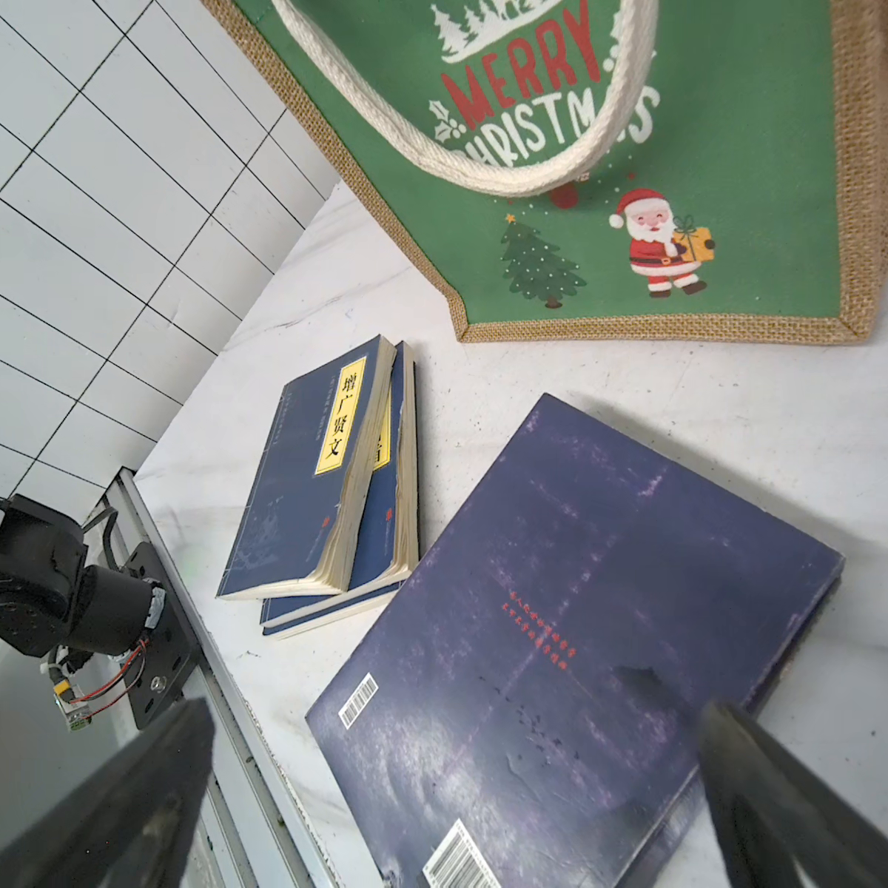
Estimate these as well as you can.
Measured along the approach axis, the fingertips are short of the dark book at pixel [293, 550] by 20.0 cm.
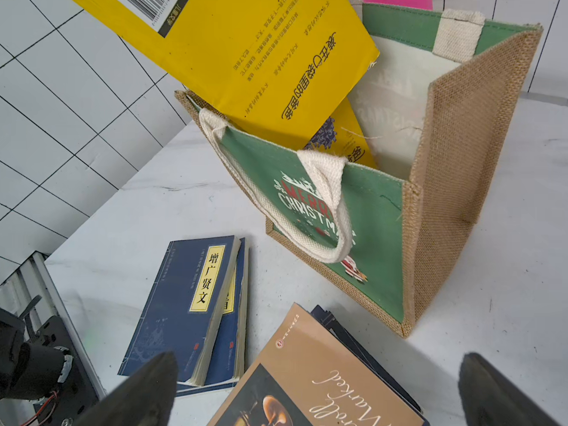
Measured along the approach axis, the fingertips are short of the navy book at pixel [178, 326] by 21.2 cm.
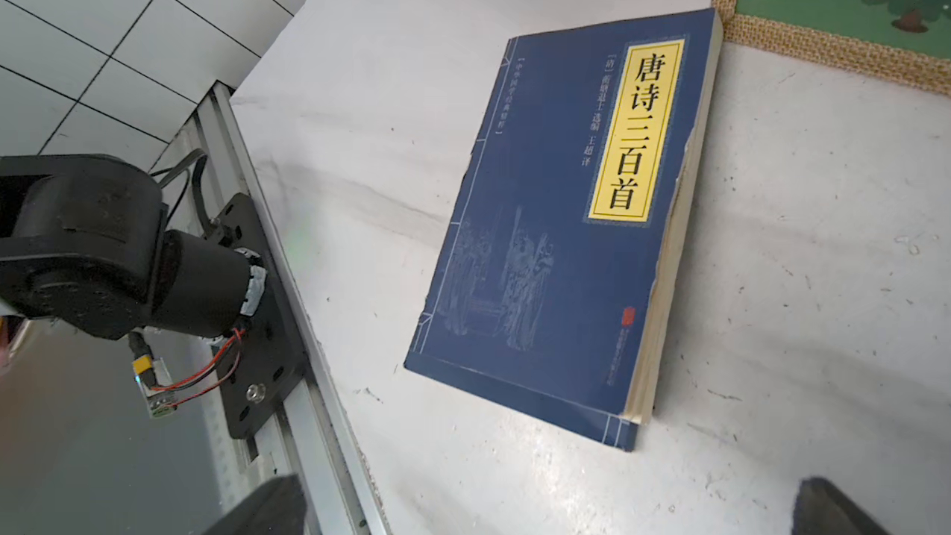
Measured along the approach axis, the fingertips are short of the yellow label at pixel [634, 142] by 16.8 cm.
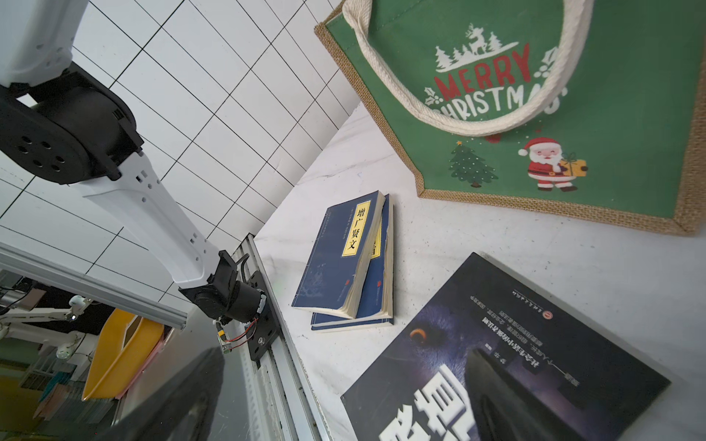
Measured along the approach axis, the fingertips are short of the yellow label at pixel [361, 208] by 30.5 cm.
